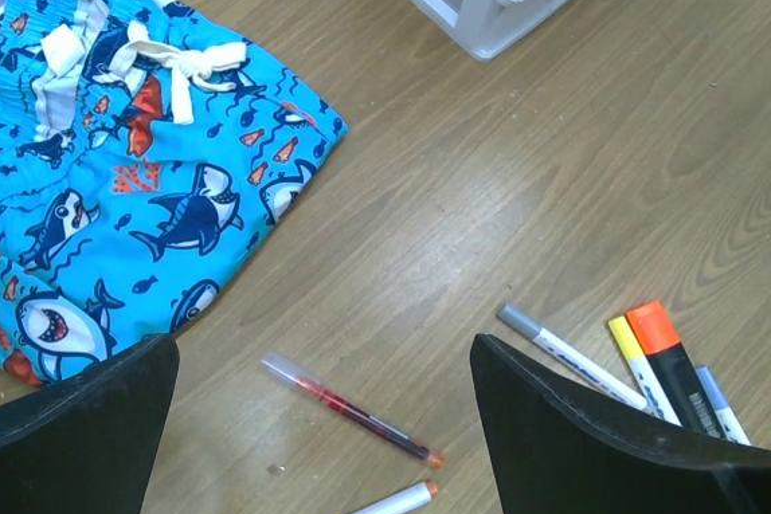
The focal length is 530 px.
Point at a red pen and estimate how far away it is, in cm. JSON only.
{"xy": [297, 377], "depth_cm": 36.5}
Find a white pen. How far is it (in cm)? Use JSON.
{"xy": [509, 314], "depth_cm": 37.7}
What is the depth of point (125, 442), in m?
0.12
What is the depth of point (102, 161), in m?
0.37
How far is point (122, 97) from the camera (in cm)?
37.8
